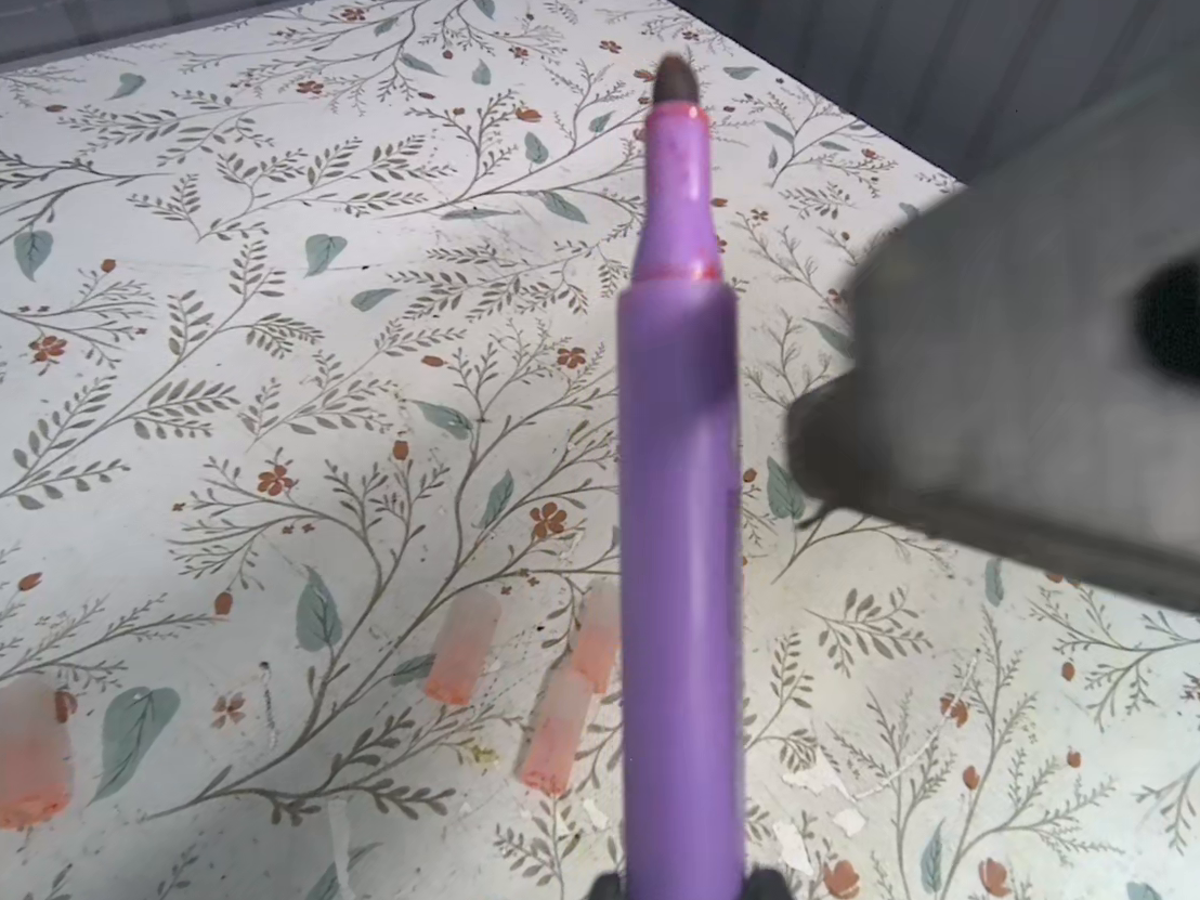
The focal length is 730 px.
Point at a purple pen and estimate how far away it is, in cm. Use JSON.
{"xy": [678, 318], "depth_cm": 8.2}
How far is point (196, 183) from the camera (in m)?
0.370
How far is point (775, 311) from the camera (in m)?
0.403
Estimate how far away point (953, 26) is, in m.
0.538
